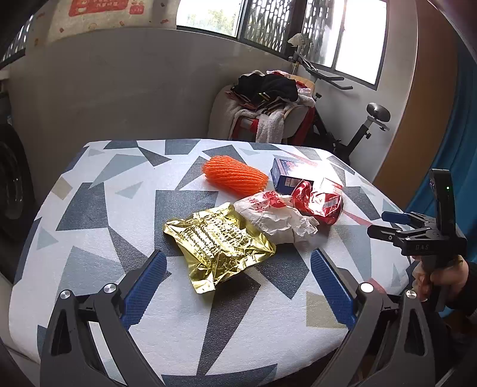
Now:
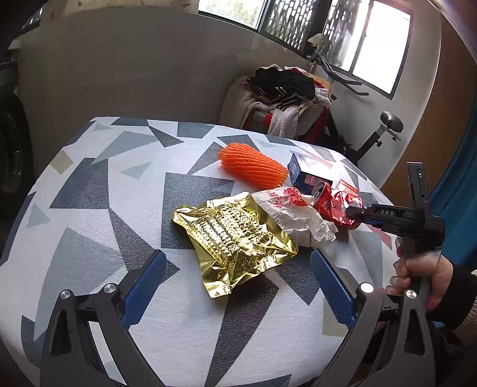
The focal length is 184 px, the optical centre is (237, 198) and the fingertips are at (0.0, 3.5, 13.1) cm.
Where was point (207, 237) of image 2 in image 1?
[193, 244]
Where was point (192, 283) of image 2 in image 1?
[183, 284]
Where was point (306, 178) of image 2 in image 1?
[287, 181]
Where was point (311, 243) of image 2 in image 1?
[296, 239]
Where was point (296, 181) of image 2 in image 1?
[277, 185]
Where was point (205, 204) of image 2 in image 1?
[192, 216]
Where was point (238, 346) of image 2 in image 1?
[224, 337]
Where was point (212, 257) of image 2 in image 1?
[198, 260]
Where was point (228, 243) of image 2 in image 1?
[211, 247]
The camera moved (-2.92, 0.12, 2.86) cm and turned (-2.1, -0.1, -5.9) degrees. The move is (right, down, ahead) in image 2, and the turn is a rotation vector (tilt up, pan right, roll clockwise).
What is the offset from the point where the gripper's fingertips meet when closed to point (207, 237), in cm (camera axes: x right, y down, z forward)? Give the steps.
In image 1: (193, 244)
Lens distortion: too large to triangulate
Estimated depth ~ 20.2 cm
Right of the camera ~ -3.3 cm
Down from the camera ~ 4.5 cm
From the fingertips = (right, down, depth) - fingertips = (-3.3, 4.5, 20.2) - (0.0, 3.5, 13.1) = (-3.3, 1.0, 7.1) cm
Would the fingertips close on that exact spot? no
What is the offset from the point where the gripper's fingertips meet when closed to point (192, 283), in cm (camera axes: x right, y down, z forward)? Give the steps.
In image 1: (183, 284)
Lens distortion: too large to triangulate
Estimated depth ~ 17.5 cm
Right of the camera ~ -4.7 cm
Down from the camera ~ 9.0 cm
From the fingertips = (right, down, depth) - fingertips = (-4.7, 9.0, 17.5) - (0.0, 3.5, 13.1) = (-4.7, 5.5, 4.4) cm
Would the fingertips close on that exact spot? no
